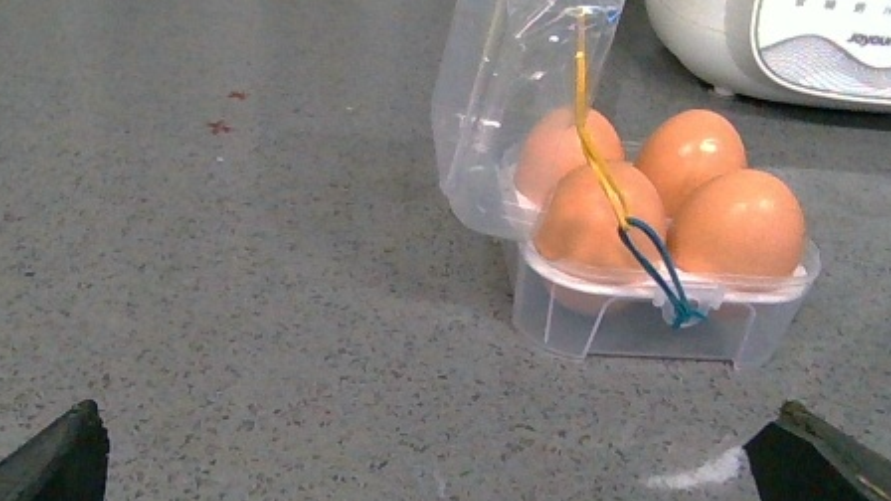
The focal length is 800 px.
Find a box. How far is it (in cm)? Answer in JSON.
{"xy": [599, 325], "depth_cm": 26.2}
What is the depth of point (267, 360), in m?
0.261
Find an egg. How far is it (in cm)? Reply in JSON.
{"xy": [738, 223], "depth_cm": 24.9}
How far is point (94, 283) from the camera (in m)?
0.293
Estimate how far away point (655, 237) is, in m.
0.251
